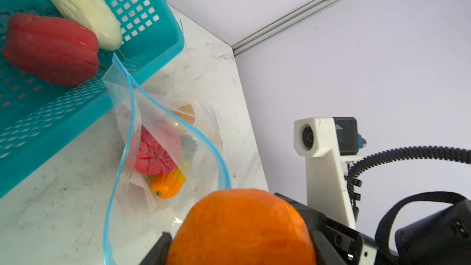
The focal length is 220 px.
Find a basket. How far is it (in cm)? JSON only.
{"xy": [8, 118], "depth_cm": 21.1}
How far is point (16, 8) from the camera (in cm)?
24.3
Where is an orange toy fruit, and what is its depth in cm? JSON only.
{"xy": [242, 264], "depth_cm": 6.7}
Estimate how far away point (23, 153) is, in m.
0.14
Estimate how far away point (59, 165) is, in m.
0.24
